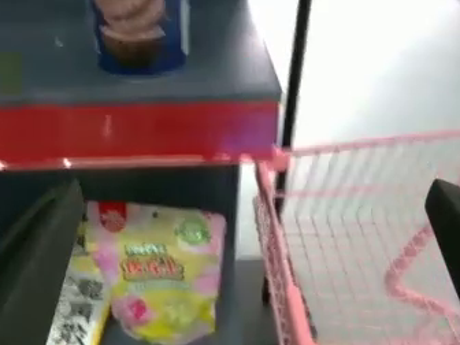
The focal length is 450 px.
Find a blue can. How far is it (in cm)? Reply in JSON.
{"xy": [134, 19], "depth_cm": 27.8}
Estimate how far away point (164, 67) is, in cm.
30.3
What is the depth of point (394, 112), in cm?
224.5
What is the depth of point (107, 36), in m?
0.29
